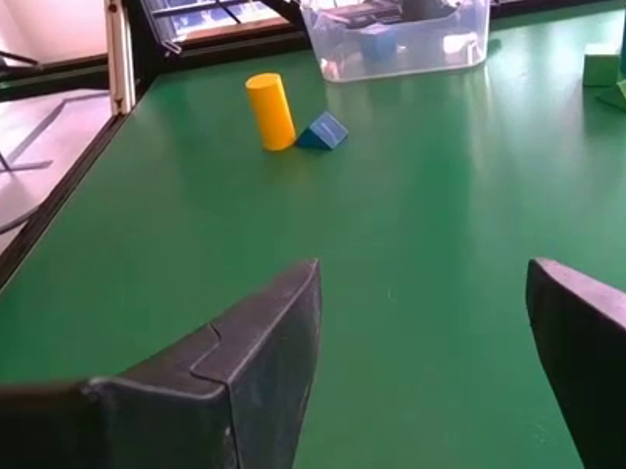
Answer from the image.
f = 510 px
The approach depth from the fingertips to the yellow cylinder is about 32.8 cm.
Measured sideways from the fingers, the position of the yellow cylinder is 11.0 cm left.
